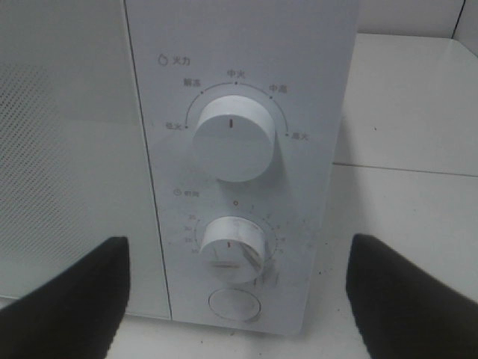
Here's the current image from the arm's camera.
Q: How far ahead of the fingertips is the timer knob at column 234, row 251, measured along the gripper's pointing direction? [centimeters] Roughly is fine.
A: 7 centimeters
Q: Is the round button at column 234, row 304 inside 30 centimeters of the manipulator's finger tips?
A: Yep
